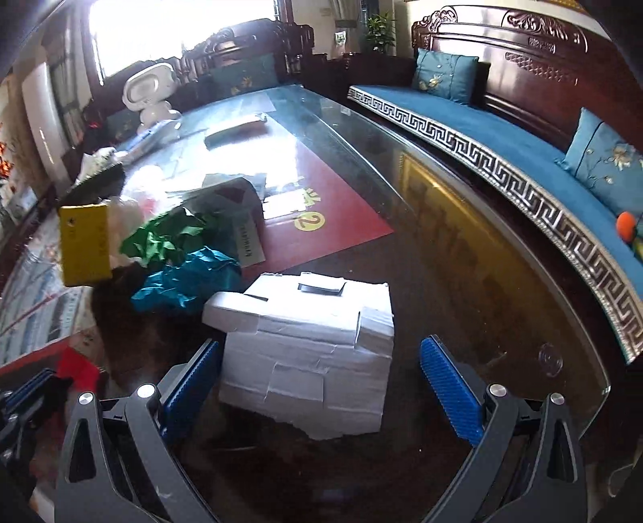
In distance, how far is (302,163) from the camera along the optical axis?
26.5 cm

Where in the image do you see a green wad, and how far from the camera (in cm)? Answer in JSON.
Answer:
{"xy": [169, 237], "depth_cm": 14.5}

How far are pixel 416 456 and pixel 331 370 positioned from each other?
58mm

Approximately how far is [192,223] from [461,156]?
741 millimetres

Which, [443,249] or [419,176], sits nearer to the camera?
[443,249]

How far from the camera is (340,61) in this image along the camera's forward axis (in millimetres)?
1142

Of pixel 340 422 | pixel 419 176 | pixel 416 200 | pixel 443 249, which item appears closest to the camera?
pixel 340 422

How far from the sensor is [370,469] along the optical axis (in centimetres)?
7.9

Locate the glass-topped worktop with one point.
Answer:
[462, 225]

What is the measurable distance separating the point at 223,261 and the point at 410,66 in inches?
69.04

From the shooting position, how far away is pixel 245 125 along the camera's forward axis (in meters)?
0.380

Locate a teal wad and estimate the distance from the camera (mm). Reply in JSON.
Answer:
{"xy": [189, 278], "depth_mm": 115}

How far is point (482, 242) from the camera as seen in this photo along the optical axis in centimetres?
16.0

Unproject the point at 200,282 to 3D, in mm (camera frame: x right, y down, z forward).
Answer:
(-63, 6, 118)

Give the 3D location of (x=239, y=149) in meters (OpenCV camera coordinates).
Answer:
(-0.121, -0.180, 0.324)

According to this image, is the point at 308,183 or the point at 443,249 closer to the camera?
the point at 443,249

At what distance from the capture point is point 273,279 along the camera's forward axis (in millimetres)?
129

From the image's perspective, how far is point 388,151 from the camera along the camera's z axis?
272 millimetres

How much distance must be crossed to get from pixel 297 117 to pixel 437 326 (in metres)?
0.466

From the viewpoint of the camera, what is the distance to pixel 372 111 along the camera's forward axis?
102.6 cm
